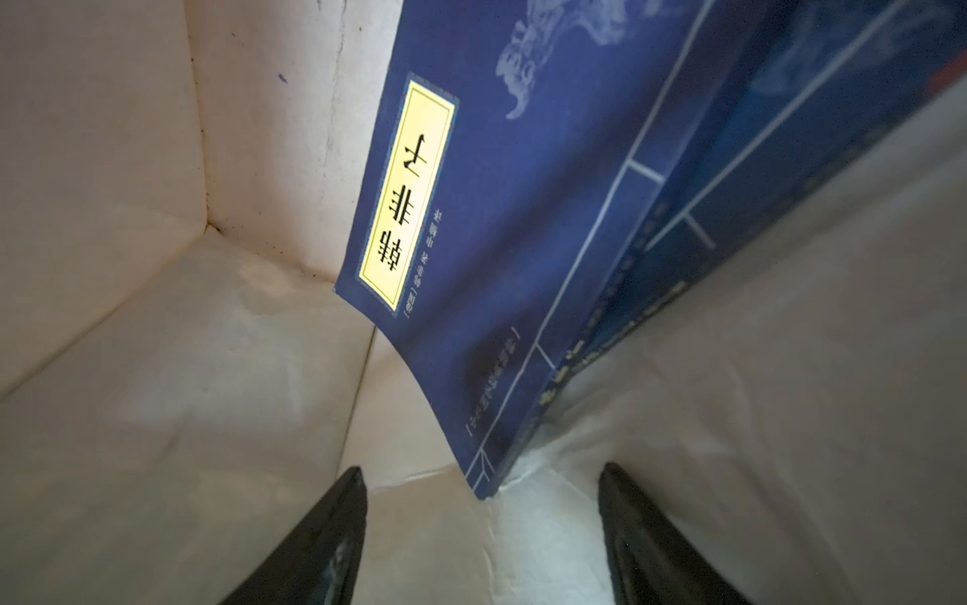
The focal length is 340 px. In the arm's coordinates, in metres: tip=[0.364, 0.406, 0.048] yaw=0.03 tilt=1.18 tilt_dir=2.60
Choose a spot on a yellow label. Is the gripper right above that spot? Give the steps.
Yellow label: at (408, 197)
Going straight down, the gripper lands at: (564, 472)
Gap right in the picture ≈ -0.035 m
Gap up in the picture ≈ 0.086 m
Picture right, in the arm's axes = (cos(yaw), sin(yaw)) = (cos(0.03), sin(0.03)) = (1.000, 0.030)
Picture up, in the arm's axes = (-sin(yaw), cos(yaw)) = (-0.030, 1.000)
Move = gap right × picture right + gap up × picture up = -0.035 × (1.000, 0.030) + 0.086 × (-0.030, 1.000) = (-0.038, 0.085) m
Target = tip + move = (0.364, 0.406) + (-0.038, 0.085) = (0.326, 0.491) m
Distance to move = √((-0.038)² + 0.085²) = 0.093 m
Lined up (within 0.02 m)? 0.093 ≥ 0.02, so no
